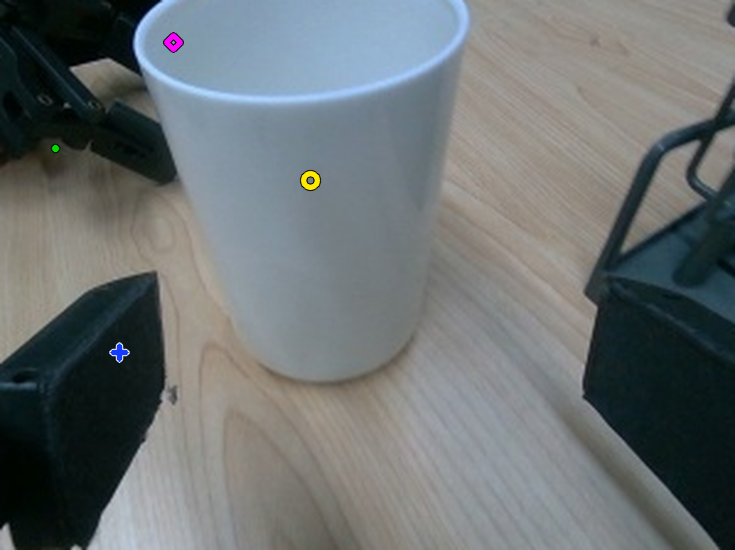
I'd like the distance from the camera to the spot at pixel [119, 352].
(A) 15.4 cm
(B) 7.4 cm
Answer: B
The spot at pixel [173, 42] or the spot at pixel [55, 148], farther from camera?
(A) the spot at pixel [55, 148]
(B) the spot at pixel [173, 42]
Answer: A
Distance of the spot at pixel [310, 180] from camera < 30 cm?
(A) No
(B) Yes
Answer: B
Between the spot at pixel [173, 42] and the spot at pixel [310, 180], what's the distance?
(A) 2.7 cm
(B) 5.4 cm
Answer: B
